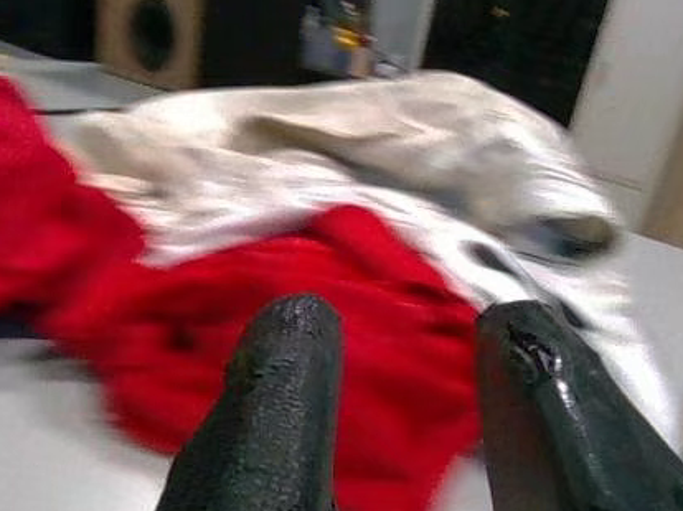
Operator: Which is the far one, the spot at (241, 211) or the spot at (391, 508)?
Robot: spot at (241, 211)
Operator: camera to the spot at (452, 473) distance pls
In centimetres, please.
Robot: 28.8
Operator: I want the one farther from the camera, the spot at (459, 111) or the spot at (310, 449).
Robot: spot at (459, 111)
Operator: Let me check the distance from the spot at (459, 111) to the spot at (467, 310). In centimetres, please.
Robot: 19.5
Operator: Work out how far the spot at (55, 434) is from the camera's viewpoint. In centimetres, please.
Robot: 27.4
